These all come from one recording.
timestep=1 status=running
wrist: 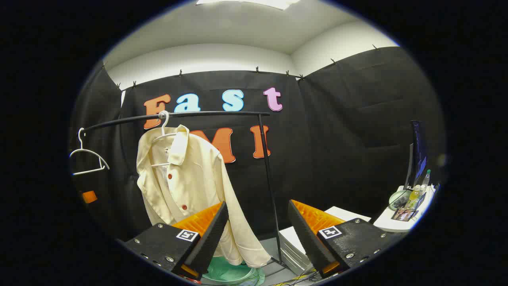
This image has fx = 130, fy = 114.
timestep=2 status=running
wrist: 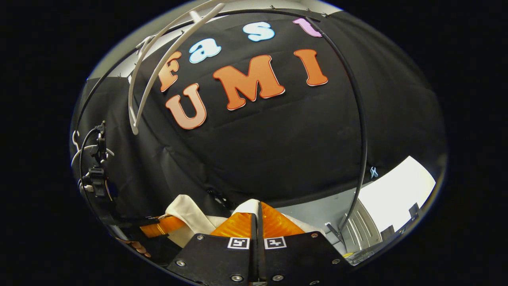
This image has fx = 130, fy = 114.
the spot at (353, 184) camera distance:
982 mm.
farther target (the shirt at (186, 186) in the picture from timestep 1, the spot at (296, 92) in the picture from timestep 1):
The spot at (296, 92) in the picture from timestep 1.
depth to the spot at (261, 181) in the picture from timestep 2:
1025 mm.
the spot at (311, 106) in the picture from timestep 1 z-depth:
1295 mm.
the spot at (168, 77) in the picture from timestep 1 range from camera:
912 mm.
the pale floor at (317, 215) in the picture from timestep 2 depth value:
891 mm.
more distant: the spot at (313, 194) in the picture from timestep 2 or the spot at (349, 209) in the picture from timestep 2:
The spot at (313, 194) in the picture from timestep 2.
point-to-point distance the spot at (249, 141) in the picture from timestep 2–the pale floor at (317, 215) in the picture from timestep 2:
979 mm.
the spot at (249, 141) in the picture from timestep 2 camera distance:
855 mm.
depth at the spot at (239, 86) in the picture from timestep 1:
1127 mm.
